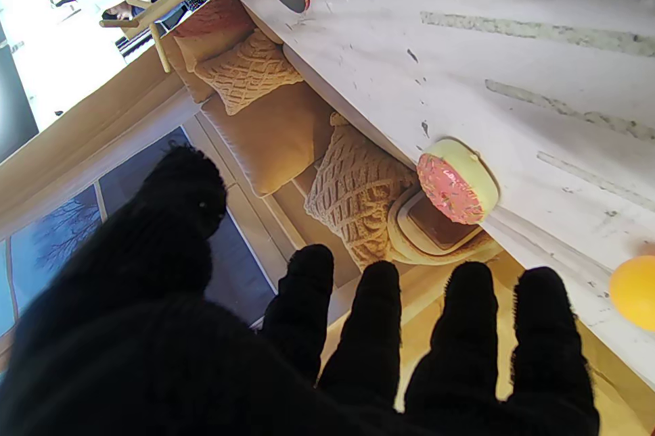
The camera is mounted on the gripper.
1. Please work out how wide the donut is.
7.4 centimeters
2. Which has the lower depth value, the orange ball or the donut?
The orange ball
